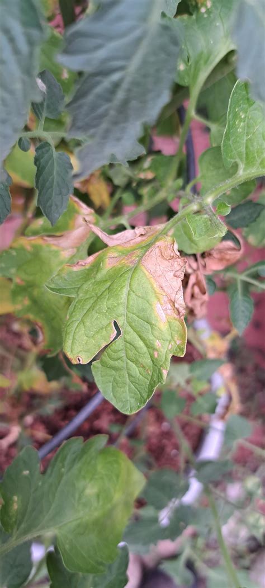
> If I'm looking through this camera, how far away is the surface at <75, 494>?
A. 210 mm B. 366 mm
B.
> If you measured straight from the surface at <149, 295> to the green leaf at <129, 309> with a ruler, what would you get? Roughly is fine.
11 mm.
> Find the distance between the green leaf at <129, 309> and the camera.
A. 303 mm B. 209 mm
A.
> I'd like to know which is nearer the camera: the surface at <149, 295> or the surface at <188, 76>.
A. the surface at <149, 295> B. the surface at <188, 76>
A.
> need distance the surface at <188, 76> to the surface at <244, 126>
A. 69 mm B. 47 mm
A.
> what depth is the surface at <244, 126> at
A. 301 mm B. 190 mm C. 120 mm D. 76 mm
A.
